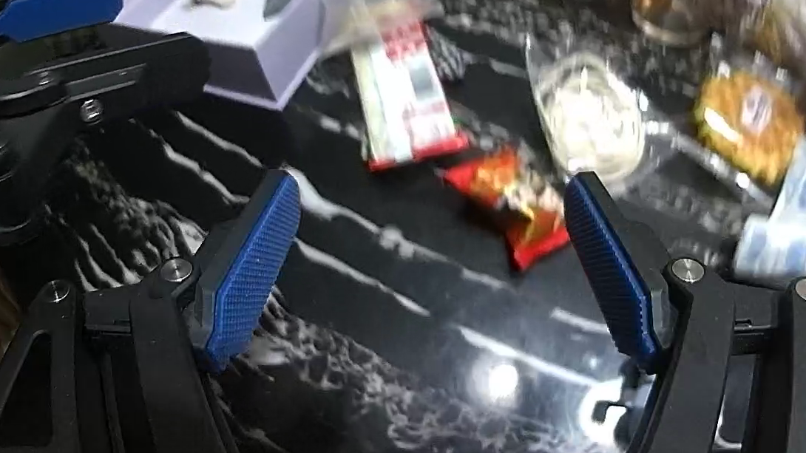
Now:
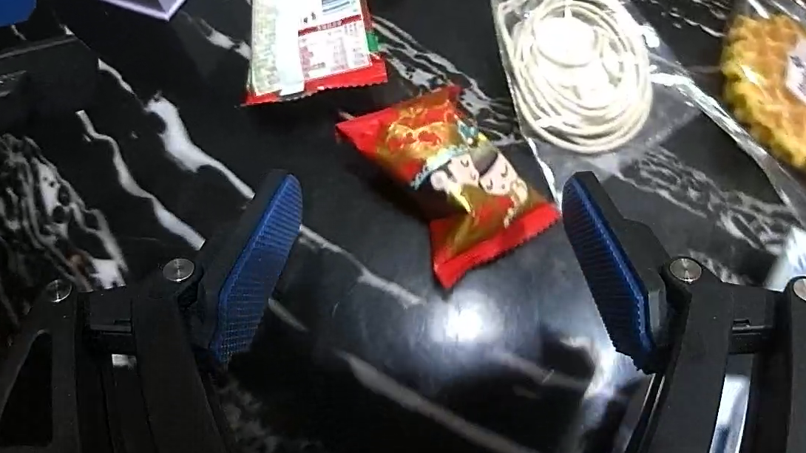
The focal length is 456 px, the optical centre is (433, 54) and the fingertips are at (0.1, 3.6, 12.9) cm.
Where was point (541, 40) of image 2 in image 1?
[566, 109]
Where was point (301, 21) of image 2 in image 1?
[403, 110]
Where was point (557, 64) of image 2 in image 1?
[578, 124]
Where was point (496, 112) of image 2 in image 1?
[540, 161]
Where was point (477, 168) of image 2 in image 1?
[535, 193]
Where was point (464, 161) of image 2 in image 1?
[527, 189]
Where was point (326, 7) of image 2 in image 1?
[419, 98]
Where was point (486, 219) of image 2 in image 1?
[543, 225]
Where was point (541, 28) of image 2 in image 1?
[565, 100]
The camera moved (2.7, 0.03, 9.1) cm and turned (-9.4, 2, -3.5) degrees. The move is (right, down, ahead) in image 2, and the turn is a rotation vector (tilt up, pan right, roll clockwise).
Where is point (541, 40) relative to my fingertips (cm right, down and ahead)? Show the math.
In image 1: (566, 109)
Lens distortion: small
Corrected for the turn = (566, 109) rotated by (9.4, -2, 3.5) degrees = (547, 41)
Parallax in x = 547 − 541 = 6 px, too small to triangulate
Depth ≈ 18.9 cm
Right of the camera = (x − centre x) × depth ÷ focal length = (541 − 433) × 18.9 ÷ 456 = 4.5 cm
Down from the camera = (y − centre y) × depth ÷ focal length = (40 − 54) × 18.9 ÷ 456 = -0.6 cm
Offset = (right, down, depth) − fingertips = (4.5, -0.6, 18.9) − (0.1, 3.6, 12.9) = (4.4, -4.2, 6.0) cm
If I closed now, would that point be between the fingertips? no
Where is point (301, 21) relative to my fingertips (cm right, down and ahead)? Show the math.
In image 1: (403, 110)
Lens distortion: small
Corrected for the turn = (403, 110) rotated by (9.4, -2, 3.5) degrees = (386, 33)
Parallax in x = 386 − 301 = 85 px
Pixels from centre = 386 − 433 = -47 px
Depth = (focal length × move right − pixels from centre × move ahead) ÷ parallax = (456 × 2.7 − (-47) × 9.1) ÷ 85 = (1231.2 − (-427.7)) ÷ 85 = 1658.9 ÷ 85 = 19.5 cm
Right of the camera ≈ -5.8 cm
Down from the camera ≈ -1.4 cm
Offset = (right, down, depth) − fingertips = (-5.8, -1.4, 19.5) − (0.1, 3.6, 12.9) = (-5.9, -5.0, 6.6) cm
If I closed now, would that point be between the fingertips? no
